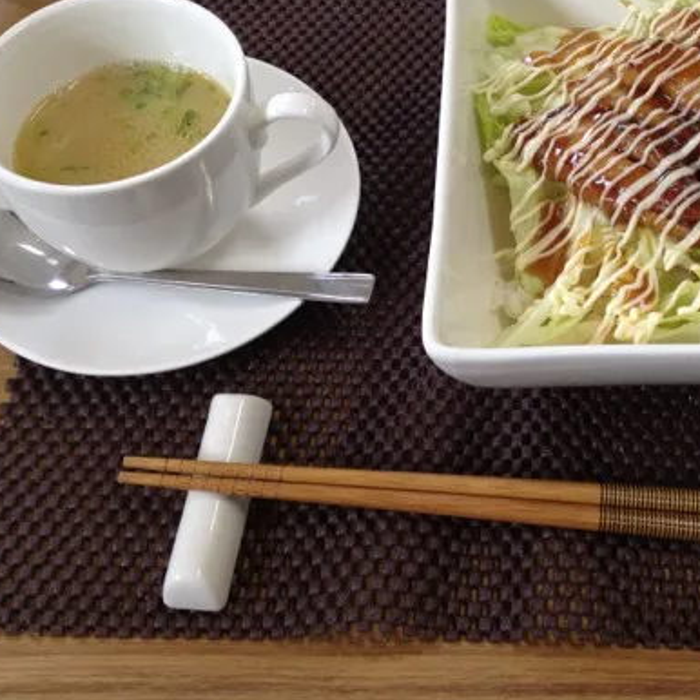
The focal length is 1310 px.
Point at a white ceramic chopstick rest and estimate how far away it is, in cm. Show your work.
Pixel: (216, 510)
Edge pixels: (189, 610), (245, 394)
Size in pixels = √((245 − 189)² + (610 − 394)²) = 223 px
Real size ≈ 6.3 cm
Distance = focal length × real size / size in pixels = 1310 × 6.3 / 223 = 37.0 cm
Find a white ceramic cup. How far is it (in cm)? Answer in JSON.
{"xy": [167, 189], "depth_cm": 37.6}
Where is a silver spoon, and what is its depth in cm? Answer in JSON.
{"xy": [68, 272], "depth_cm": 40.9}
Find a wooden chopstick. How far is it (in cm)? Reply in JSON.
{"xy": [548, 514], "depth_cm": 37.4}
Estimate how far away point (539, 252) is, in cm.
41.5
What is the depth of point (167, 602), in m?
0.363
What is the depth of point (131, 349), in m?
0.397
